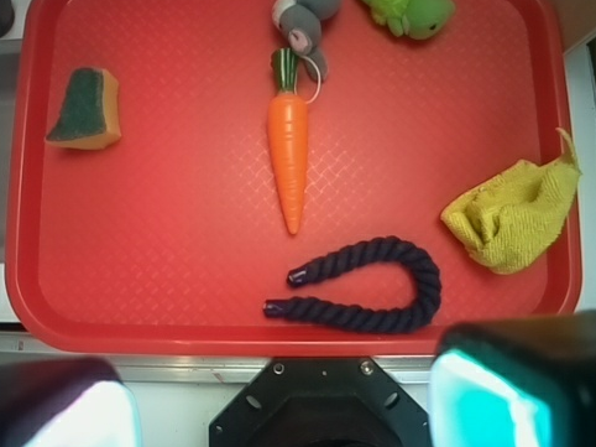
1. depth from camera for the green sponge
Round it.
Approximately 27 cm
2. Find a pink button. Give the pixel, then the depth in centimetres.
I can't tell, because I don't see any pink button.
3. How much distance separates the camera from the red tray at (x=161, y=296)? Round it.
Approximately 29 cm
